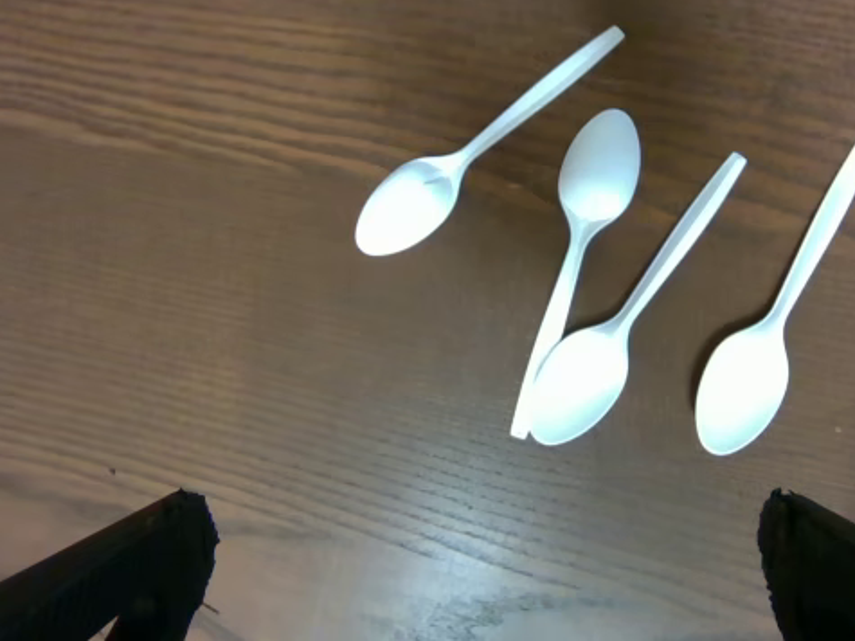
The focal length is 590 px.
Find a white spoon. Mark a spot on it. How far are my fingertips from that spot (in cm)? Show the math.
Where the fingertips would meet: at (473, 524), depth ~ 9.5 cm
White spoon: at (580, 379), depth ~ 27.8 cm
Forward = object depth - fingertip depth = 27.8 - 9.5 = 18.3 cm
Right of the fingertips ~ 4.9 cm
Down from the fingertips ~ -0.5 cm
Straight-line distance = sqrt(forward**2 + right**2 + down**2) = sqrt(18.3**2 + 4.9**2 + (-0.5)**2) = 19.0 cm
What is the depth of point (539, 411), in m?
0.28
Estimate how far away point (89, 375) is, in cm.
31.3
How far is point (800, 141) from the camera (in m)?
0.28
